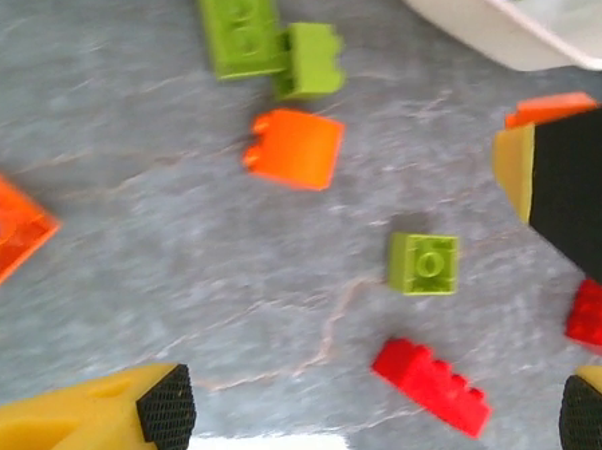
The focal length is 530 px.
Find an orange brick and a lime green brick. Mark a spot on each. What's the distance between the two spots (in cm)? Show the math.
Orange brick: pixel (294, 153), depth ≈ 24.1 cm
Lime green brick: pixel (423, 260), depth ≈ 28.9 cm
Gap across the image ≈ 8.4 cm
Depth gap = 28.9 - 24.1 = 4.8 cm
Total distance = √(gap across the image² + depth gap²) = √(8.4² + 4.8²) = 9.7 cm
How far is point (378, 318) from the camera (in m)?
0.29
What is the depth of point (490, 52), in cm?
31.3
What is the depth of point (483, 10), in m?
0.26
